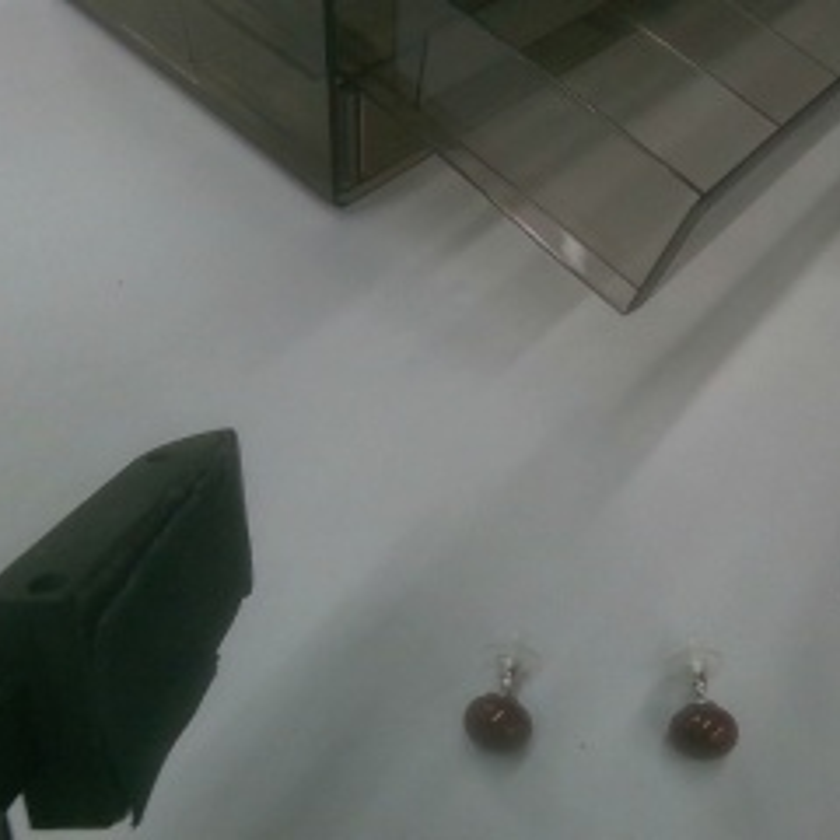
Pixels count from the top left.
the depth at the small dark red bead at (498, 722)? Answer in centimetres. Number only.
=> 12.5
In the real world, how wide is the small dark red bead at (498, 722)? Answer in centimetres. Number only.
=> 1.0
